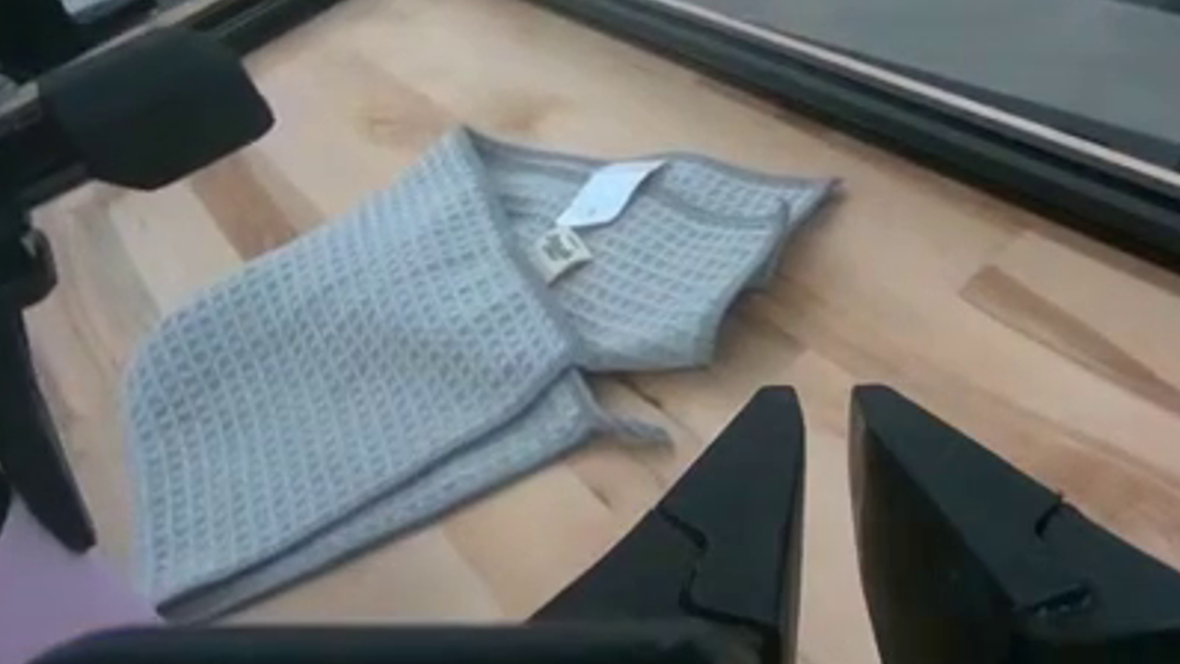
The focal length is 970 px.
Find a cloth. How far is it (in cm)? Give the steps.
Pixel: (354, 386)
Edge pixels: (131, 456), (806, 181)
Span in pixels = √((806 - 131)² + (456 - 181)²) = 729 px
Physical span ≈ 28.7 cm
Depth = focal length · physical span / span in pixels = 970 · 28.7 / 729 = 38.2 cm
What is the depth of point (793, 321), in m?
0.348
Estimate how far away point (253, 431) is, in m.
0.368
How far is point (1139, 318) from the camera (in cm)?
30.9
